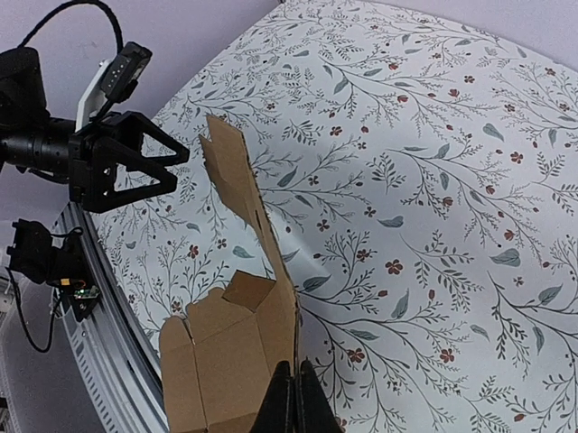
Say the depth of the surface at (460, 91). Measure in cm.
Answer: 35.5
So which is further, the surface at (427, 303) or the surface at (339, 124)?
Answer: surface at (339, 124)
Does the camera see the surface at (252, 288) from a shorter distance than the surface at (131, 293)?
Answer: yes
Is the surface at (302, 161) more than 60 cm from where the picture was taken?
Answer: no
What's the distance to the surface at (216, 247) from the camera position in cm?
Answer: 38.7
